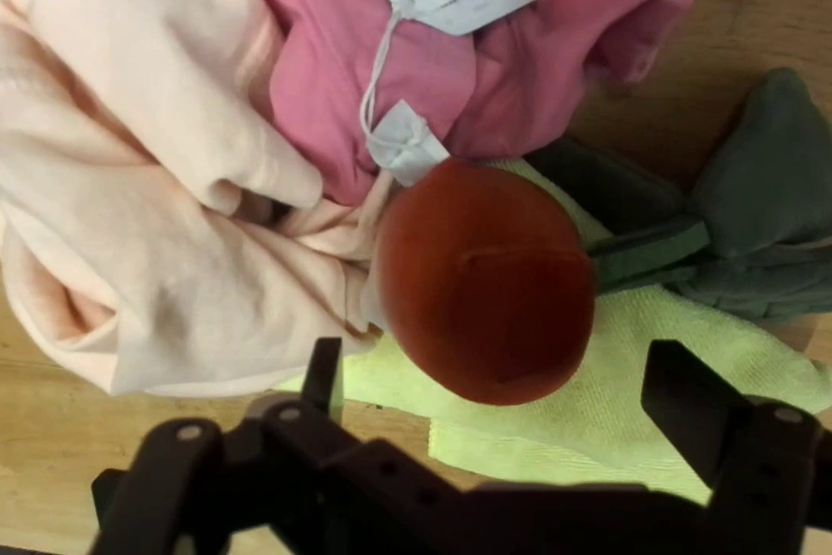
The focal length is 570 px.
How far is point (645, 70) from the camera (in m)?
0.190
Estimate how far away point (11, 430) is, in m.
0.343
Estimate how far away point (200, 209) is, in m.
0.160
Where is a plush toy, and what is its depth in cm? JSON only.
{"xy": [487, 286], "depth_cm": 15.8}
